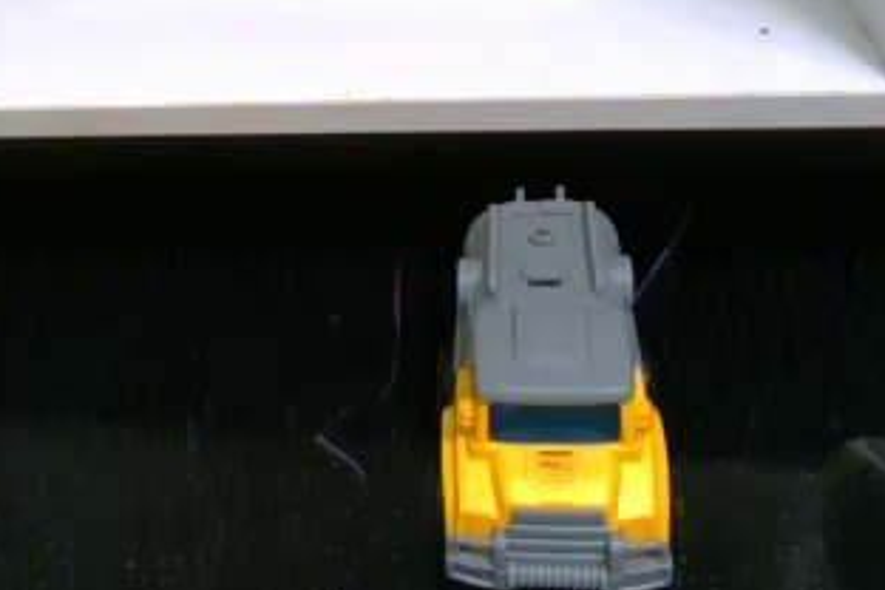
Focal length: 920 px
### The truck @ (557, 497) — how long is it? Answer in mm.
108 mm

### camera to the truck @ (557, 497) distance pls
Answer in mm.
223 mm

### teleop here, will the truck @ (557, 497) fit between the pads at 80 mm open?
yes

